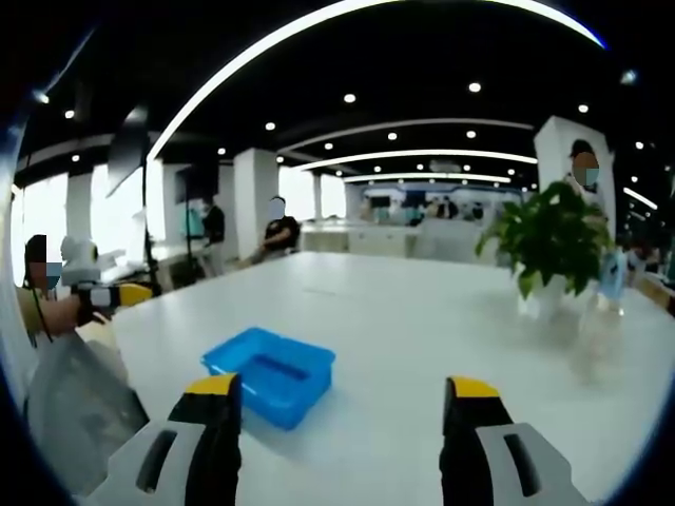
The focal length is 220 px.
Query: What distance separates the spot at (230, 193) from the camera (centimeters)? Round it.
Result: 401
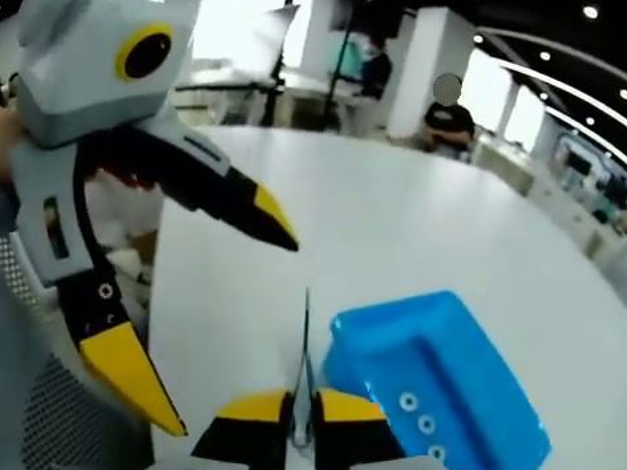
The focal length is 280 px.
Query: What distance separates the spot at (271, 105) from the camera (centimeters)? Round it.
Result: 82
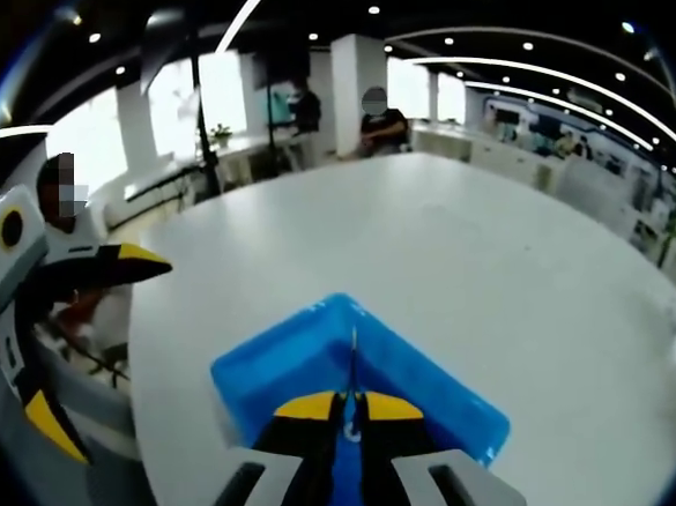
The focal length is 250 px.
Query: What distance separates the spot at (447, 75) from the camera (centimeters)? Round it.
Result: 408
